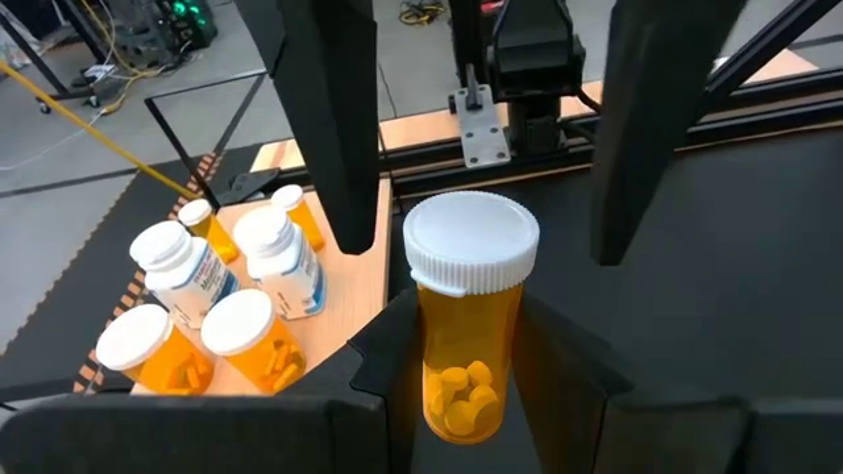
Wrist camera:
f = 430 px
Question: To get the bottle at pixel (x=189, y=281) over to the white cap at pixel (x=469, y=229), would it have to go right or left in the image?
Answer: right

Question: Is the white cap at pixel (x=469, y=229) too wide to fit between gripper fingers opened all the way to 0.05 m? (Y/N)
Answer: N

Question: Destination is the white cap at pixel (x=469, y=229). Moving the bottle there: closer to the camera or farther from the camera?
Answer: closer

